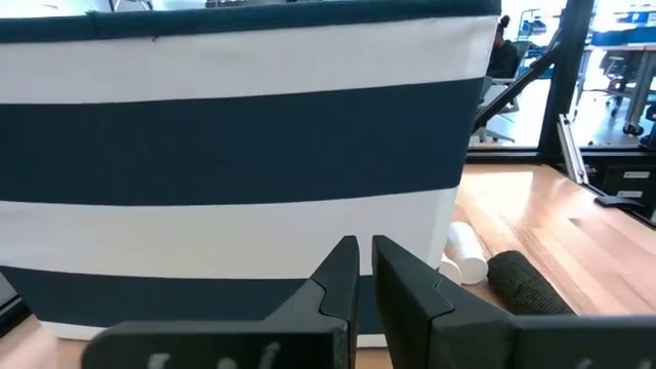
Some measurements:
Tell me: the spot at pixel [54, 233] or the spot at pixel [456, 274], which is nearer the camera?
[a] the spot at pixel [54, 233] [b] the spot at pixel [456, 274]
a
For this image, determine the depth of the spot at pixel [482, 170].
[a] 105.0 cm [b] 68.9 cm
b
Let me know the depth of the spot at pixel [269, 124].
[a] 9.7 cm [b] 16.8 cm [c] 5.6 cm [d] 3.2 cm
b
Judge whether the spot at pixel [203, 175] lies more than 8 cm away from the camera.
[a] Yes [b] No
a
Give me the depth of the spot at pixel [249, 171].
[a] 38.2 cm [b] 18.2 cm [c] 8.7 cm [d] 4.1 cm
b
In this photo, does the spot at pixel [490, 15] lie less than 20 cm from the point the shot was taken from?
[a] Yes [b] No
a
